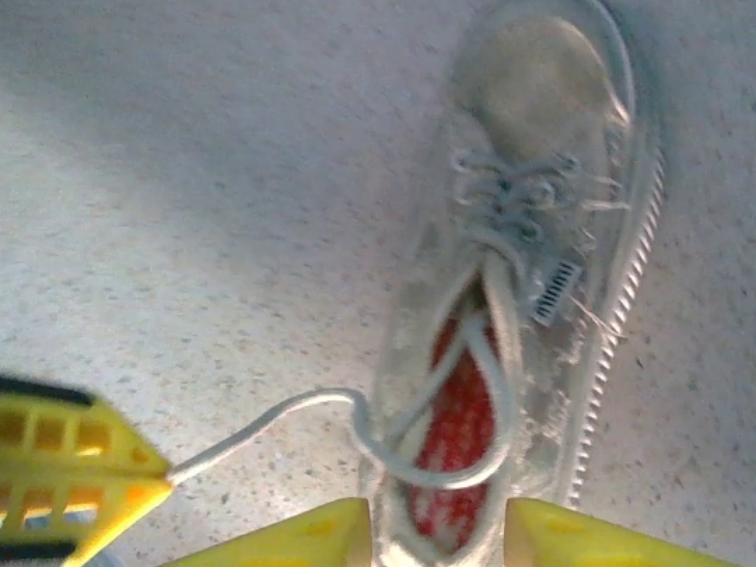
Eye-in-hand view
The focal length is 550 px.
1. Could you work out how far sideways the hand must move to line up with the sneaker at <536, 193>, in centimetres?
3.6 centimetres to the right
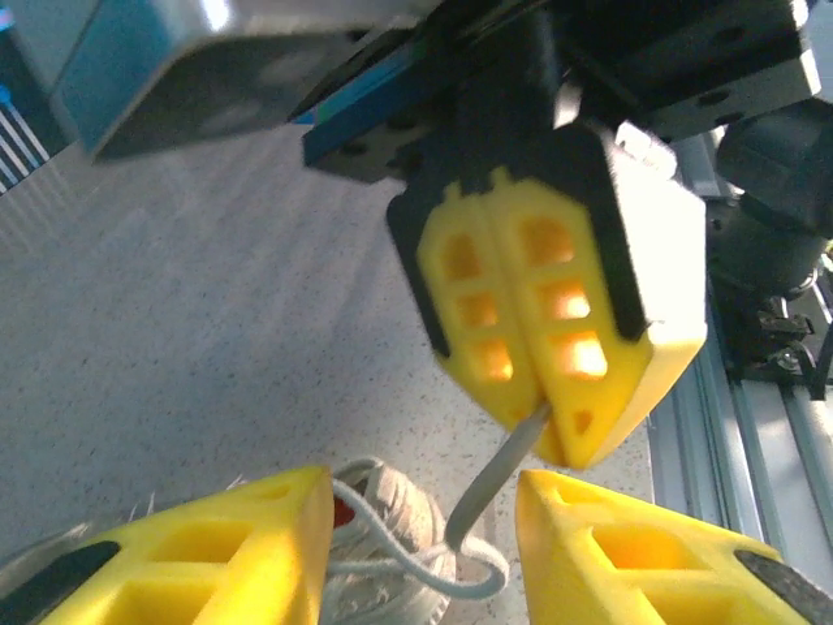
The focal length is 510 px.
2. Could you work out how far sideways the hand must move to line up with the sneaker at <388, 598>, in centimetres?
1.5 centimetres to the left
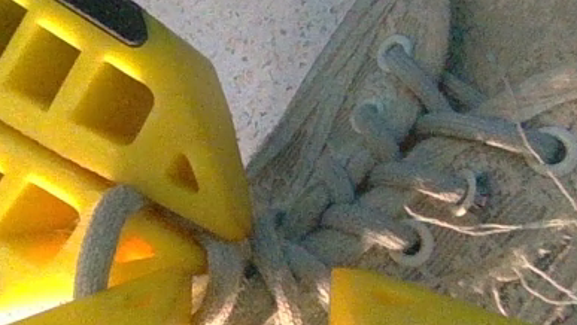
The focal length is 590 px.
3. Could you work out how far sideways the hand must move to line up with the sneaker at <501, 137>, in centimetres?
4.3 centimetres to the right
